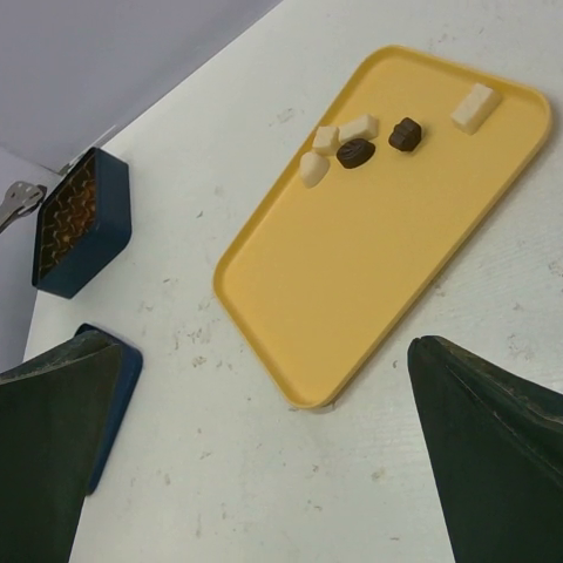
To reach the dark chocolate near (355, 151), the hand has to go right.
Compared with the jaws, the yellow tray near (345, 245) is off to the right.
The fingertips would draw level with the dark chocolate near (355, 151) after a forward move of 30.8 cm.
